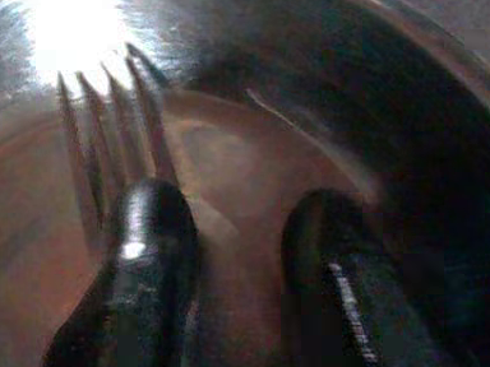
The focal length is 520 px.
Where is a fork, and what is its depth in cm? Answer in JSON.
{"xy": [115, 131], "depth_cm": 12.5}
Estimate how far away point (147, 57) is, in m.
0.124
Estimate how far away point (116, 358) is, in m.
0.060
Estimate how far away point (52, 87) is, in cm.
12.7
